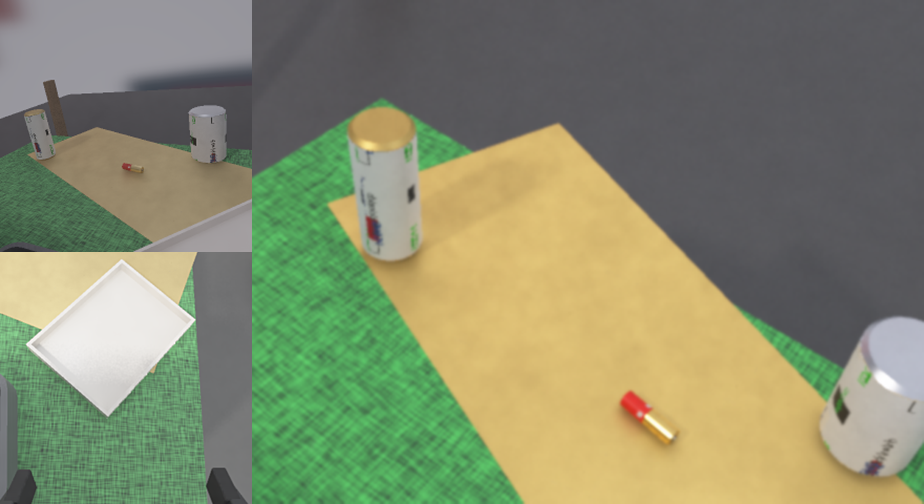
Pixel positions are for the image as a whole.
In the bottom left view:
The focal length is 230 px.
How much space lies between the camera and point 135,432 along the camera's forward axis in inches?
12.19

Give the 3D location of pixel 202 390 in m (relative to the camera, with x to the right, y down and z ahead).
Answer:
(0.398, 0.074, 1.190)

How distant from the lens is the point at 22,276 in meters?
0.372

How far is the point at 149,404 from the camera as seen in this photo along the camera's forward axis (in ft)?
1.073

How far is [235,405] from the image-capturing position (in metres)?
1.187

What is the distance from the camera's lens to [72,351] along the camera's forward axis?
336 millimetres

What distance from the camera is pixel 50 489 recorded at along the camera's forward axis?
0.268 metres

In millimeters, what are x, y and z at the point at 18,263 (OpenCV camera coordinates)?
(-169, -176, 379)

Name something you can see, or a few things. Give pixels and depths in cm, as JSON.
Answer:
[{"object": "tray", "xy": [110, 336], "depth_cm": 35.3}]

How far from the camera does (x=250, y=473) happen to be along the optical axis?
1.069 m

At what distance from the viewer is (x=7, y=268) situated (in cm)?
37.3
